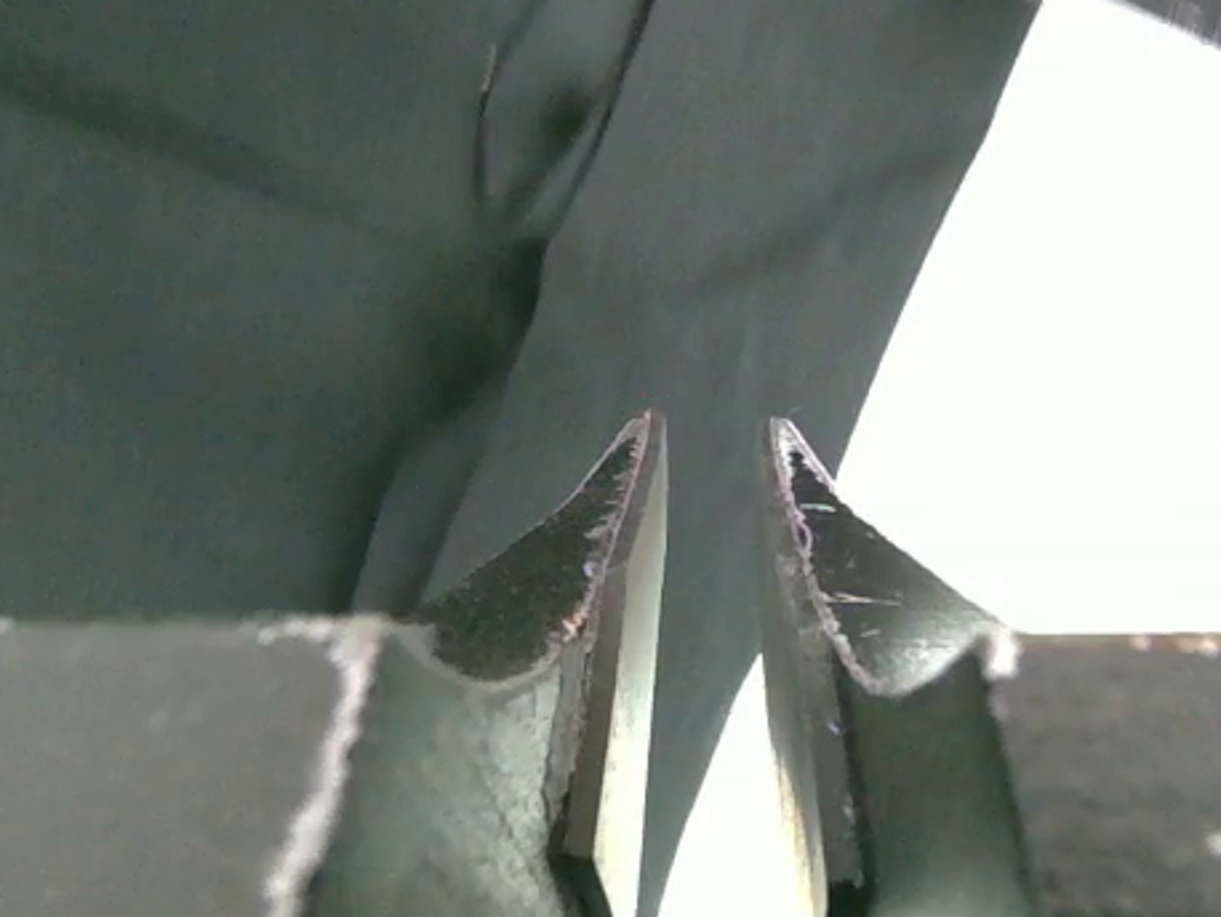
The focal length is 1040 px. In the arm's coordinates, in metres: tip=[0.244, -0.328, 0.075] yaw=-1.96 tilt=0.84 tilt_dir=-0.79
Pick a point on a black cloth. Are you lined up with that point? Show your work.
Black cloth: pixel (398, 78)
Where the gripper would land, going straight down: (589, 378)
Error right in the image ≈ -0.034 m
Error up in the image ≈ 0.055 m
Image right, in the arm's axes = (cos(yaw), sin(yaw)) = (cos(-1.96), sin(-1.96)) = (-0.379, -0.925)
Image up, in the arm's axes = (-sin(yaw), cos(yaw)) = (0.925, -0.379)
Move = error right × image right + error up × image up = -0.034 × (-0.379, -0.925) + 0.055 × (0.925, -0.379) = (0.064, 0.011) m
New position = tip + move = (0.244, -0.328) + (0.064, 0.011) = (0.308, -0.317) m
Length of the move = √(0.064² + 0.011²) = 0.065 m
Lined up (within 0.02 m)? 0.065 ≥ 0.02, so no
